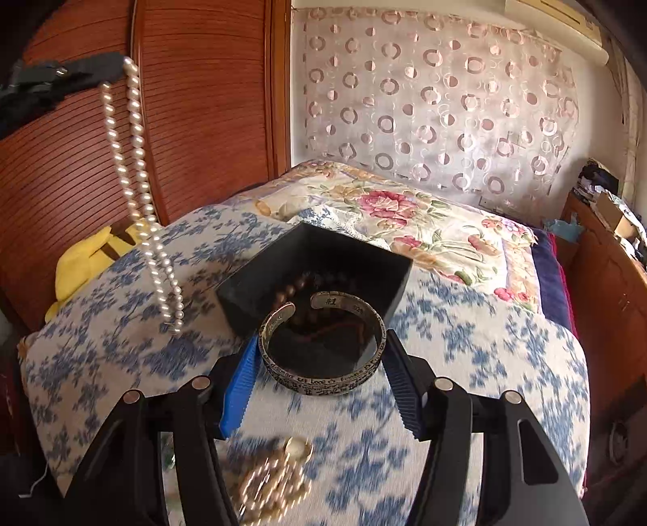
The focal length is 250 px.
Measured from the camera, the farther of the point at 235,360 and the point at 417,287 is the point at 417,287.
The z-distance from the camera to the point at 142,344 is 20.5 cm.
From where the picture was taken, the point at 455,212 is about 105.7 cm away.
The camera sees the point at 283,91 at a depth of 174.7 cm.
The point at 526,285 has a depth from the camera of 68.2 cm.
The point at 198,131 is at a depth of 80.1 cm.
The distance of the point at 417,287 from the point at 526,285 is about 75.6 cm.
